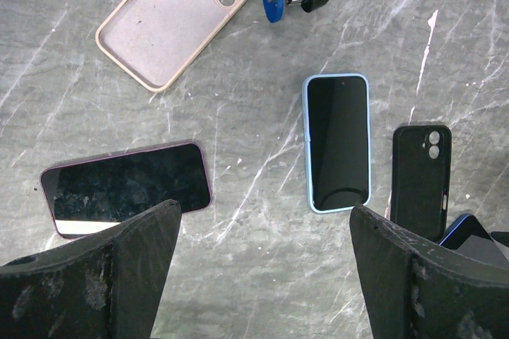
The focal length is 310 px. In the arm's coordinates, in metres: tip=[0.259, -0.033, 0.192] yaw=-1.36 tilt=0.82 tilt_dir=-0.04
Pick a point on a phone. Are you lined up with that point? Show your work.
Phone: at (334, 92)
Going straight down, the gripper lands at: (226, 170)
Error right in the picture ≈ 0.113 m
Error up in the picture ≈ 0.086 m
Picture right, in the arm's axes = (cos(yaw), sin(yaw)) = (cos(-1.36), sin(-1.36)) = (0.209, -0.978)
Picture up, in the arm's axes = (-sin(yaw), cos(yaw)) = (0.978, 0.209)
Move = error right × picture right + error up × picture up = 0.113 × (0.209, -0.978) + 0.086 × (0.978, 0.209) = (0.108, -0.093) m
New position = tip + move = (0.259, -0.033) + (0.108, -0.093) = (0.367, -0.126) m
Length of the move = √(0.108² + (-0.093)²) = 0.143 m
Lined up (within 0.02 m)? 0.143 ≥ 0.02, so no
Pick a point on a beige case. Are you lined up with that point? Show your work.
Beige case: at (155, 33)
Going straight down, the gripper lands at: (226, 170)
Error right in the picture ≈ -0.068 m
Error up in the picture ≈ 0.133 m
Picture right, in the arm's axes = (cos(yaw), sin(yaw)) = (cos(-1.36), sin(-1.36)) = (0.209, -0.978)
Picture up, in the arm's axes = (-sin(yaw), cos(yaw)) = (0.978, 0.209)
Move = error right × picture right + error up × picture up = -0.068 × (0.209, -0.978) + 0.133 × (0.978, 0.209) = (0.116, 0.094) m
New position = tip + move = (0.259, -0.033) + (0.116, 0.094) = (0.375, 0.061) m
Length of the move = √(0.116² + 0.094²) = 0.149 m
Lined up (within 0.02 m)? 0.149 ≥ 0.02, so no
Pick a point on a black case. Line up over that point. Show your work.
Black case: at (419, 172)
Going straight down, the gripper lands at: (226, 170)
Error right in the picture ≈ 0.236 m
Error up in the picture ≈ -0.004 m
Picture right, in the arm's axes = (cos(yaw), sin(yaw)) = (cos(-1.36), sin(-1.36)) = (0.209, -0.978)
Picture up, in the arm's axes = (-sin(yaw), cos(yaw)) = (0.978, 0.209)
Move = error right × picture right + error up × picture up = 0.236 × (0.209, -0.978) + (-0.004) × (0.978, 0.209) = (0.045, -0.232) m
New position = tip + move = (0.259, -0.033) + (0.045, -0.232) = (0.304, -0.265) m
Length of the move = √(0.045² + (-0.232)²) = 0.236 m
Lined up already (within 0.02 m)? 0.236 ≥ 0.02, so no
